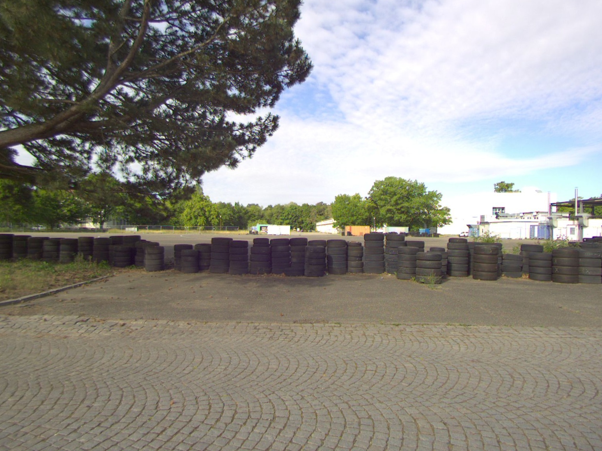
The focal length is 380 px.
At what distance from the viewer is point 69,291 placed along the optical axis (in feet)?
25.9

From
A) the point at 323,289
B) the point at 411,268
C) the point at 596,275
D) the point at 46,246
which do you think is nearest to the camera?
the point at 323,289

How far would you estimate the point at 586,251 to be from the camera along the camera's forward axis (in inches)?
488

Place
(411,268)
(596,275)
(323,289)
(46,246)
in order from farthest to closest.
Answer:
(46,246), (596,275), (411,268), (323,289)

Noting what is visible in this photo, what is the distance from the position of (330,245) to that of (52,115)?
29.1 ft

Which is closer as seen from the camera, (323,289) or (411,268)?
(323,289)

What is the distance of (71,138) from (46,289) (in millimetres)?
8446

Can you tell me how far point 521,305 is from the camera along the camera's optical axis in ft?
25.3

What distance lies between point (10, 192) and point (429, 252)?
15.8 meters

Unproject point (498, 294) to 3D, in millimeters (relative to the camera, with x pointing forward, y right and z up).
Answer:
(8703, 4334, -1461)

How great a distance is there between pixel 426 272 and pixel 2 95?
9.51 meters

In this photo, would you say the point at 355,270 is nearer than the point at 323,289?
No

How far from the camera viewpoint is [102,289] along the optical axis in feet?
26.8

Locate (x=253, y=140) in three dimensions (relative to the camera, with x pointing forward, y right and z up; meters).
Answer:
(13.06, -1.65, 2.80)

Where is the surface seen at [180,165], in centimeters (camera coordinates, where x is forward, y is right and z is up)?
(873, -280, 133)

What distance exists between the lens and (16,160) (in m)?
11.2

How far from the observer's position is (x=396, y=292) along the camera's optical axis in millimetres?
8517

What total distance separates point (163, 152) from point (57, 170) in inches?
144

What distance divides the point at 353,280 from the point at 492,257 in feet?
15.7

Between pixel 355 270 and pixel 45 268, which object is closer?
pixel 45 268

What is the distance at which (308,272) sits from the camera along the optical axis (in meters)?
11.8

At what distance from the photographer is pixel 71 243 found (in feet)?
48.0

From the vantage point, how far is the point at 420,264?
10.8 meters
